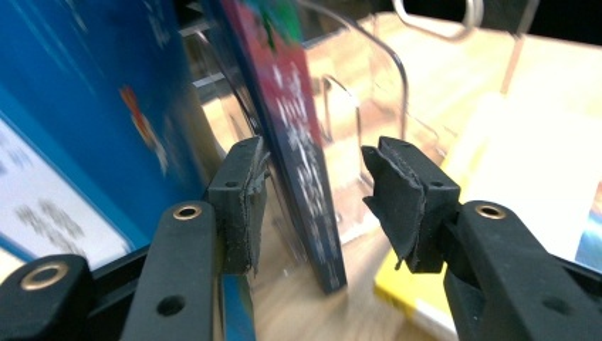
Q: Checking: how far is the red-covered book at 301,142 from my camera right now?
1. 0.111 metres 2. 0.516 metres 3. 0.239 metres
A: 1
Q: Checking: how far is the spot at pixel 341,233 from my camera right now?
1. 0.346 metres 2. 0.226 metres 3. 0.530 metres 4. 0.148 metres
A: 2
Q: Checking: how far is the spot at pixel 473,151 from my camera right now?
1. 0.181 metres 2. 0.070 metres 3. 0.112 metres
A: 1
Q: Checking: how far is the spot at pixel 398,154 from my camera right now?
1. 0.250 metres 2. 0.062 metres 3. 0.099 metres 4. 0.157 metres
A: 3
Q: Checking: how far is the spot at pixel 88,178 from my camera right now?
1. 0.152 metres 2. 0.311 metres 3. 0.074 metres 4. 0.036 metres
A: 3
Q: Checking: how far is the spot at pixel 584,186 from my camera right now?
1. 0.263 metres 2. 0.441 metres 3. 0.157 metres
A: 3
